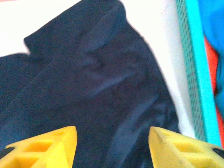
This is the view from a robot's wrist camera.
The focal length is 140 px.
The bright blue t-shirt near [213, 21], relative to the gripper: left side or right side?

right

For pointing straight at the bright blue t-shirt near [213, 21], is the needed shift up or down in the camera frame?

up

Forward gap along the gripper's axis between gripper tips and the bright blue t-shirt near [213, 21]? (Unit: mm) No need to be exact. Number only.

116

